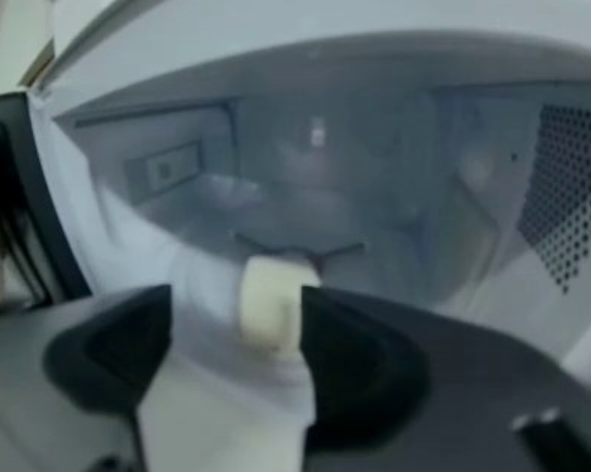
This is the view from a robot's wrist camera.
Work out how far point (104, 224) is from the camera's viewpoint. 16.2 centimetres.
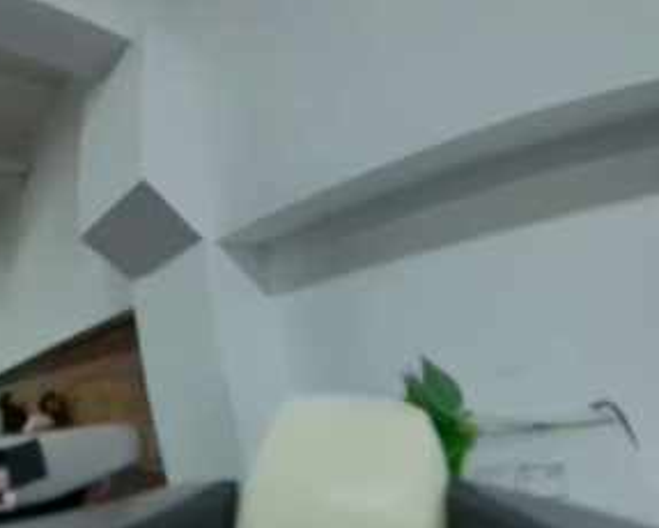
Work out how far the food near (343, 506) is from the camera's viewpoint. 7.4 centimetres.
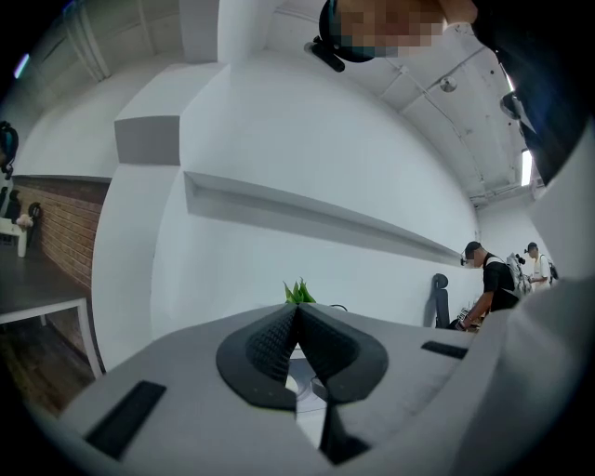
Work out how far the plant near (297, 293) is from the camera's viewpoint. 35.4 centimetres.
